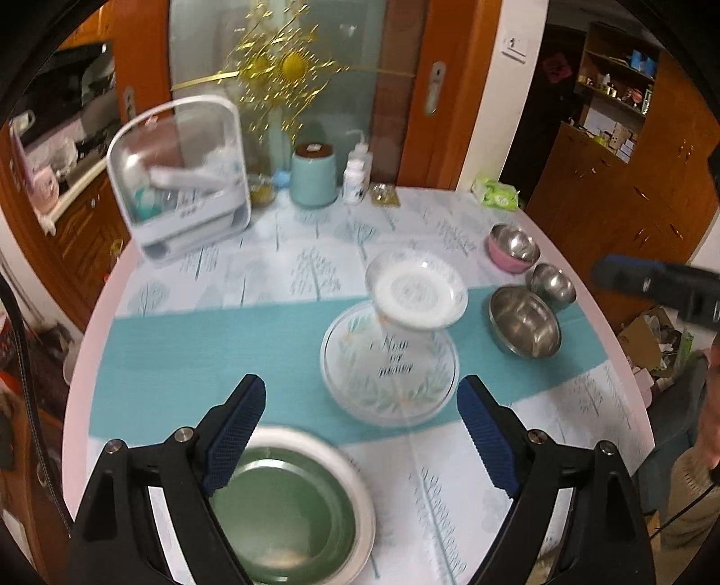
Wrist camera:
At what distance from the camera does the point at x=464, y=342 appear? 419 mm.
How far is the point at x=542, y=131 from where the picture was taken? 1790 mm.
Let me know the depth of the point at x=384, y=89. 540 mm.
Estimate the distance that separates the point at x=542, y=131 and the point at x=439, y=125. 2251 mm.
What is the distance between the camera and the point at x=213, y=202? 431 mm.
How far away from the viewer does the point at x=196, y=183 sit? 398 mm.
